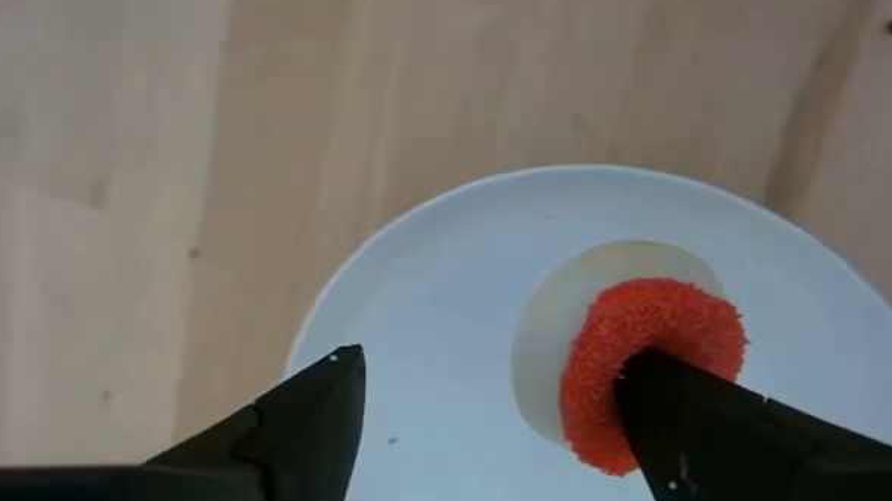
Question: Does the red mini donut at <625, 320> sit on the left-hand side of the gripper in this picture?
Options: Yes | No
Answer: No

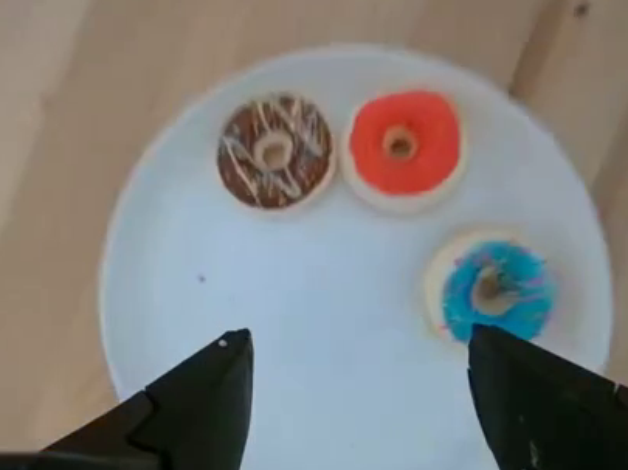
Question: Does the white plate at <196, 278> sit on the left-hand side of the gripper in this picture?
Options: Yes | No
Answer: Yes

